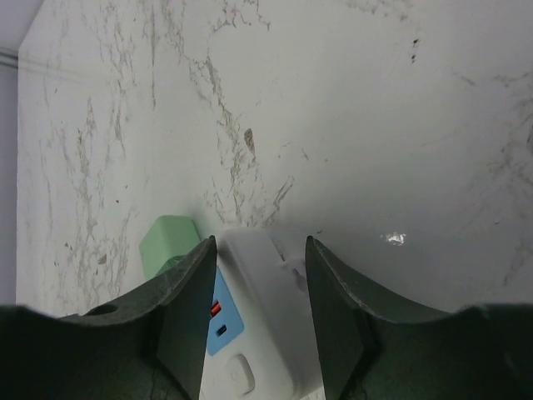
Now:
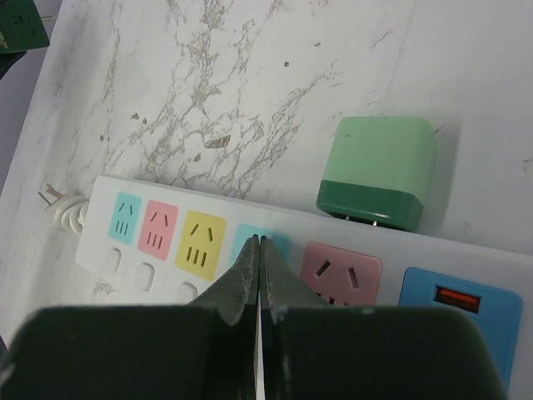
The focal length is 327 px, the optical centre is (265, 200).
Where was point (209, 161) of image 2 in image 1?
[101, 273]
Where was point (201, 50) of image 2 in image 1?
[84, 193]
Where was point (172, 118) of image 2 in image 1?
[82, 244]
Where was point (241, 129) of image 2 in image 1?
[109, 249]
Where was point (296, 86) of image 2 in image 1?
[124, 216]
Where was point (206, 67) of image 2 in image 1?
[88, 206]
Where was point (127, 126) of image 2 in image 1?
[64, 252]
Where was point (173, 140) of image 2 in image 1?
[85, 260]
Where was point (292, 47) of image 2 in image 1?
[118, 189]
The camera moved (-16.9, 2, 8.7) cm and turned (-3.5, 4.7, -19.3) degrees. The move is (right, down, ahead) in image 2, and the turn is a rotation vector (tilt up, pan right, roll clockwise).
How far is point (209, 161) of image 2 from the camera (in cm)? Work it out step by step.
Same point in image 1: (101, 273)
Lens distortion: small
With the camera's turn undone = (101, 273) rotated by (3.5, -4.7, 19.3) degrees = (55, 191)
Disparity in x = 55 - 209 = -154 px
Pixels from centre = 55 - 265 = -210 px
Depth = (focal length * move right - pixels from centre * move ahead) / disparity = (327 * (-16.9) - (-210) * 8.7) / (-154) = (-5526.3 - (-1827)) / (-154) = -3699.3 / (-154) = 24.0 cm
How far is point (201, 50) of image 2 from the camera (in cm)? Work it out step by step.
Same point in image 1: (84, 193)
Lens distortion: small
With the camera's turn undone = (84, 193) rotated by (3.5, -4.7, 19.3) degrees = (63, 105)
Disparity in x = 63 - 201 = -138 px
Pixels from centre = 63 - 265 = -202 px
Depth = (focal length * move right - pixels from centre * move ahead) / disparity = (327 * (-16.9) - (-202) * 8.7) / (-138) = (-5526.3 - (-1757.4)) / (-138) = -3768.9 / (-138) = 27.3 cm
